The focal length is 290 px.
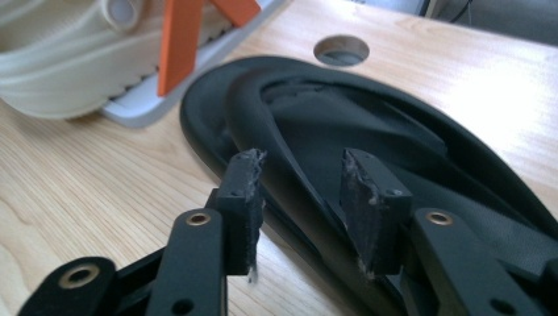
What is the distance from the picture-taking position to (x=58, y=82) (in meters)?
0.195

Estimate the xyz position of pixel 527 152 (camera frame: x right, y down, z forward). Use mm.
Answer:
(155, -3, 177)

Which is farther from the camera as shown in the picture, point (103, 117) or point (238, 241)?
point (103, 117)

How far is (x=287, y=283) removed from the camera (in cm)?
14.7

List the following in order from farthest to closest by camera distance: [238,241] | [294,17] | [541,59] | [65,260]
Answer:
[294,17] > [541,59] > [65,260] > [238,241]

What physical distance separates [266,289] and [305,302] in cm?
2.1

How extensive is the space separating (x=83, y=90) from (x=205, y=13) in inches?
4.56

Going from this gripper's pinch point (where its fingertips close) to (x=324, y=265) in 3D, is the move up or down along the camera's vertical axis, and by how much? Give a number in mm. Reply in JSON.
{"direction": "down", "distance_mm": 45}

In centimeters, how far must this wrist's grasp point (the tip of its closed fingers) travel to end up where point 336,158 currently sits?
7.1

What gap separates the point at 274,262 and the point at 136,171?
117 mm

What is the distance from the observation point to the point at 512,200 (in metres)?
0.149

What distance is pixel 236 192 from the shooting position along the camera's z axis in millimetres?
75

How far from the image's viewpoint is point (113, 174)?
201 mm

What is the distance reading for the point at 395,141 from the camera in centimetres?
18.2

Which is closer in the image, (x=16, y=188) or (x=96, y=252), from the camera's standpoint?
(x=96, y=252)

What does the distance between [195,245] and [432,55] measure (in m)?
0.256

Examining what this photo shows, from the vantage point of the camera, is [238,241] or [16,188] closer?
[238,241]

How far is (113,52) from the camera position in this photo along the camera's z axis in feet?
0.688

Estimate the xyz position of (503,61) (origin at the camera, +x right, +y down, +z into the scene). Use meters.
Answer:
(0.181, -0.078, 0.229)

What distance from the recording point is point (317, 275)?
0.485 ft

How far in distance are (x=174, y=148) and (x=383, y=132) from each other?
0.146 metres

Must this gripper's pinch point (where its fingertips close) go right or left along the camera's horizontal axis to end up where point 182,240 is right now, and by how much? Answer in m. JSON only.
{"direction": "left", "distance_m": 0.030}

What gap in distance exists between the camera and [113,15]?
0.656ft

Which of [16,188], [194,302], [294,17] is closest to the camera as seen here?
[194,302]

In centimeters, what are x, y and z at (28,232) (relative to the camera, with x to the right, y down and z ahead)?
(-15.8, 4.7, 18.0)

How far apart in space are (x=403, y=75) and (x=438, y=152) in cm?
8.4

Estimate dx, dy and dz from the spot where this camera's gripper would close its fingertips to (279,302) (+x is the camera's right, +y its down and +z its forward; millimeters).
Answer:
(-8, 66, 30)
